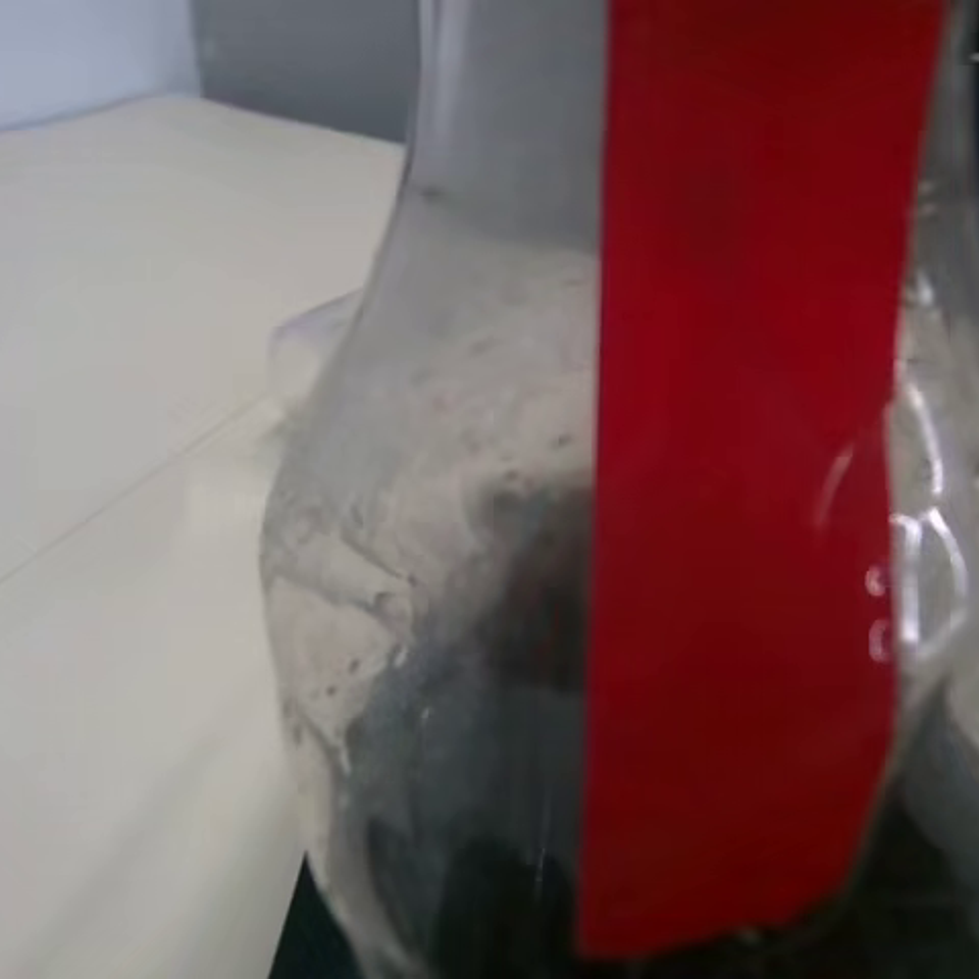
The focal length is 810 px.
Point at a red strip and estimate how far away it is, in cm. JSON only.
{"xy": [765, 117], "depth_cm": 7.5}
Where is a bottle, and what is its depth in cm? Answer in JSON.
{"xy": [433, 500], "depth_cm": 15.8}
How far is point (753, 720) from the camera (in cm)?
6.6
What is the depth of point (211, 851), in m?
0.189
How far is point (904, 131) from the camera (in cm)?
7.7
